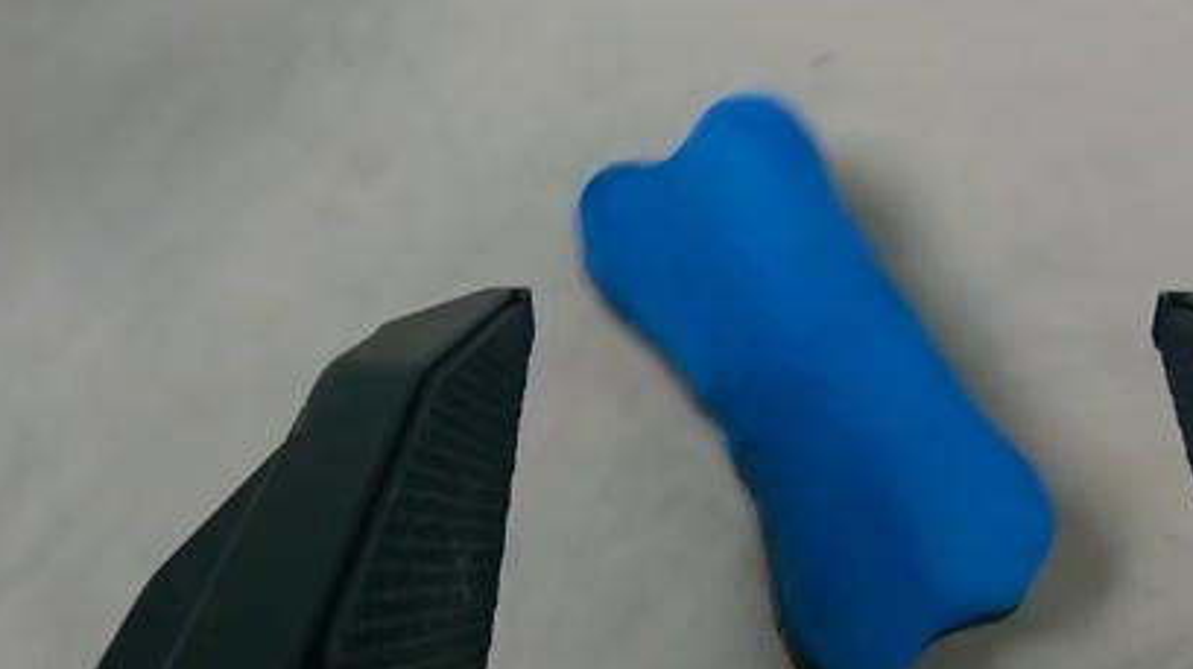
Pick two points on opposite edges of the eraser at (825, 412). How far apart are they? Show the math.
Actual size ≈ 6.9 cm
Edges: (672, 152), (954, 630)
Size in pixels = √((954 − 672)² + (630 − 152)²) = 555 px
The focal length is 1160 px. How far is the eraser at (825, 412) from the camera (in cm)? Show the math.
Depth = focal length × actual size ÷ size in pixels = 1160 × 6.9 ÷ 555 = 14.4 cm
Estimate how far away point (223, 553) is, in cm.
6.5
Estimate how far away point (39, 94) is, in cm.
16.9
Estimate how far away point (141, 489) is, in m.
0.145
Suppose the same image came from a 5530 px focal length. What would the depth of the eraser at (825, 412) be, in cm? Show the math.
Depth = focal length × actual size ÷ size in pixels = 5530 × 6.9 ÷ 555 = 68.8 cm
